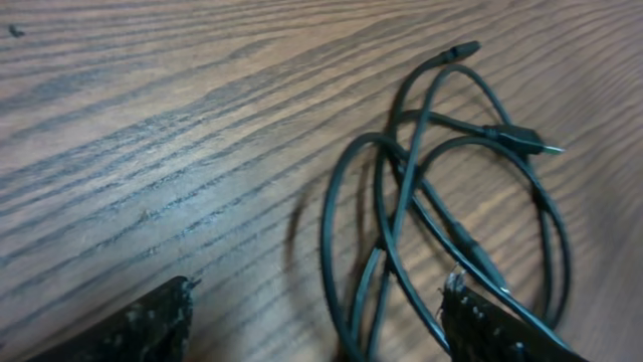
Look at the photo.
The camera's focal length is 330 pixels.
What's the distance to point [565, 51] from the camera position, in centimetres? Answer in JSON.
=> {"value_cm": 27.6}
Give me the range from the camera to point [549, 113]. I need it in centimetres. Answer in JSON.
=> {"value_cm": 23.4}
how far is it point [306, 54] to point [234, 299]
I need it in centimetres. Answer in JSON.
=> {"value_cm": 11.5}
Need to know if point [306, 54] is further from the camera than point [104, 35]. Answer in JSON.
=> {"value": true}
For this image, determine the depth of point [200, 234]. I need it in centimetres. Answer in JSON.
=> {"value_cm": 11.4}
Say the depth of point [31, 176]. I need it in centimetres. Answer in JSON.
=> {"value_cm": 9.9}
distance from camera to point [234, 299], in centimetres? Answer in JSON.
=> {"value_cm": 11.2}
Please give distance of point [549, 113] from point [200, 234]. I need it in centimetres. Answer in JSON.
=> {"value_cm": 24.9}
